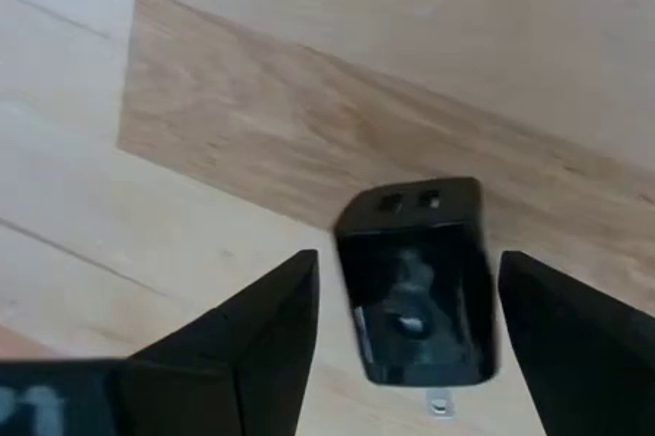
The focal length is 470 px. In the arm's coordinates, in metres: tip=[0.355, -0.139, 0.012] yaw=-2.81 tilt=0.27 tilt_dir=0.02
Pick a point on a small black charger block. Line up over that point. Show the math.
Small black charger block: pixel (415, 287)
Spot straight below the gripper: (415, 274)
Gap right in the picture ~ 0.003 m
Gap up in the picture ~ 0.004 m
Picture right, in the arm's axes = (cos(yaw), sin(yaw)) = (cos(-2.81), sin(-2.81)) = (-0.946, -0.326)
Picture up, in the arm's axes = (-sin(yaw), cos(yaw)) = (0.326, -0.946)
Move = gap right * picture right + gap up * picture up = 0.003 * (-0.946, -0.326) + 0.004 * (0.326, -0.946) = (-0.002, -0.005) m
Goal = tip + move = (0.355, -0.139) + (-0.002, -0.005) = (0.353, -0.144) m
Length of the move = sqrt((-0.002)**2 + (-0.005)**2) = 0.005 m
Lined up before moving (within 0.02 m)? 0.005 < 0.02, so yes
